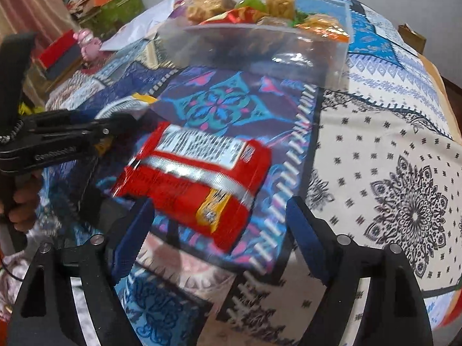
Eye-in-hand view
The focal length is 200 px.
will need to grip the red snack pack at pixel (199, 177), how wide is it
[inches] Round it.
3 inches.

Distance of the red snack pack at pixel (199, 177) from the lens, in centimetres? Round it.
13 centimetres.

